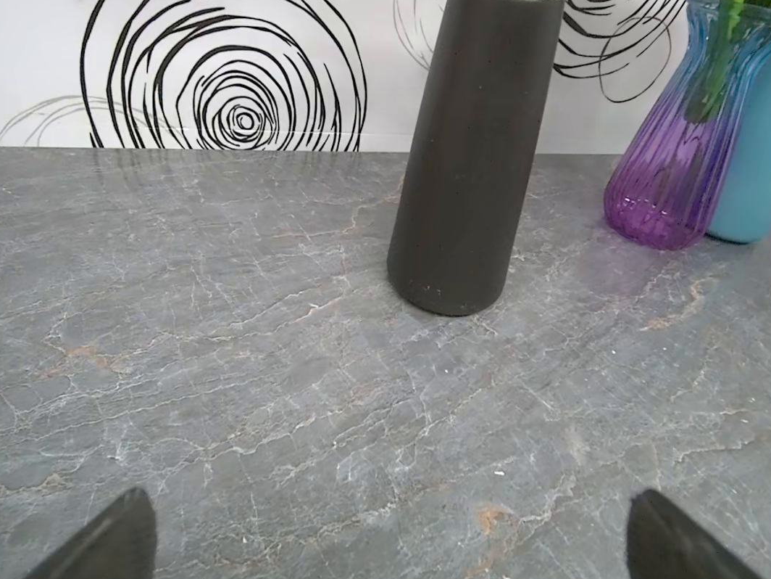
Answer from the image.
[request] How far in front of the tool tip does the black vase at (472, 149) sit along the gripper's pointing direction, ignoring sideways offset in meters? Use a full sentence.
[reply] The axial distance from the jaws to the black vase at (472, 149) is 0.231 meters.
[request] how far is the black vase at (472, 149) off the gripper centerline, left or right in meters? Use a full sentence.
[reply] I need to move sideways to line up with the black vase at (472, 149), and the move is 0.049 meters to the right.
